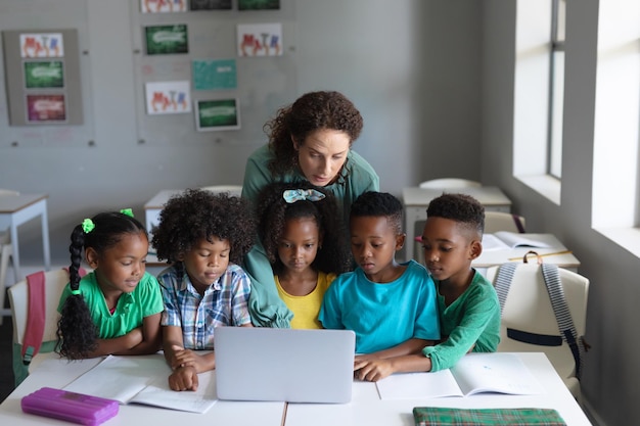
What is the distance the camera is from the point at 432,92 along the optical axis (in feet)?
16.8

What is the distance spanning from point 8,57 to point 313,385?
4282 mm

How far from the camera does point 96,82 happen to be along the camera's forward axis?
16.7 ft

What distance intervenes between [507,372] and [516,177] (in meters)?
2.58

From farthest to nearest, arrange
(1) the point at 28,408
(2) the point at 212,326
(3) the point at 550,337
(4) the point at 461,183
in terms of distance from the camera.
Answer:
(4) the point at 461,183, (3) the point at 550,337, (2) the point at 212,326, (1) the point at 28,408

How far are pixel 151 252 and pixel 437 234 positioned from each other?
5.62ft

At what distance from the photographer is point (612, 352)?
2.69 m

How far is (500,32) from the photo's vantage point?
454 centimetres

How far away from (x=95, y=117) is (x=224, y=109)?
91cm

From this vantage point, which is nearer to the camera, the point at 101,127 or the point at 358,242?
the point at 358,242

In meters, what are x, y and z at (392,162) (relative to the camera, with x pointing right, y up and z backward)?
(0.52, 0.36, -5.21)

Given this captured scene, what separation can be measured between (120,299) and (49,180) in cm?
350

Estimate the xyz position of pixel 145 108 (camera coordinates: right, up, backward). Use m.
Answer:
(-1.23, 0.73, -5.12)

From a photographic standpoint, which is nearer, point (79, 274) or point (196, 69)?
point (79, 274)

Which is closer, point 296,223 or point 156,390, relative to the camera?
point 156,390

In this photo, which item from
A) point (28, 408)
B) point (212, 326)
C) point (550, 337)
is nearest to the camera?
point (28, 408)

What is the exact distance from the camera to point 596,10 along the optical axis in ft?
9.18

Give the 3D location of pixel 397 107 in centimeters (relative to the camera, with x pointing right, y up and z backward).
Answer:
(55, 74, -514)

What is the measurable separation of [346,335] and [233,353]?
26 cm

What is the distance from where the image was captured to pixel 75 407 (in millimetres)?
1596

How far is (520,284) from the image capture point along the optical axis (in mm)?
2633

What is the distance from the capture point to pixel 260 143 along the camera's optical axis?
5184 millimetres

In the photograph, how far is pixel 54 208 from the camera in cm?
525
